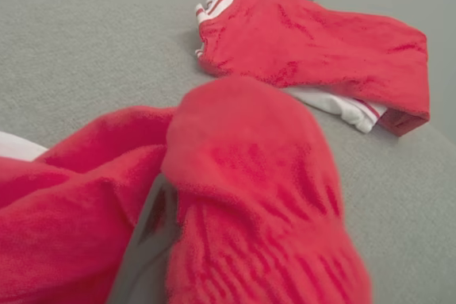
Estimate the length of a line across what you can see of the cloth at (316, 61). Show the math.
Physical size ≈ 20.1 cm
Opposite edges: (199, 35), (427, 86)
Size in the image = √((427 - 199)² + (86 - 35)²) = 234 px
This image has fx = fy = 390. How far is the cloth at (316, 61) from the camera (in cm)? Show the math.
Depth = focal length × physical size / size in the image = 390 × 20.1 / 234 = 33.5 cm
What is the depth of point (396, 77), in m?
0.333
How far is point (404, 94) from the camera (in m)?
0.320
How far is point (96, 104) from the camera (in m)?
0.237
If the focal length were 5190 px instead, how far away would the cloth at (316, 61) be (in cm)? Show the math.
Depth = focal length × physical size / size in the image = 5190 × 20.1 / 234 = 445.8 cm
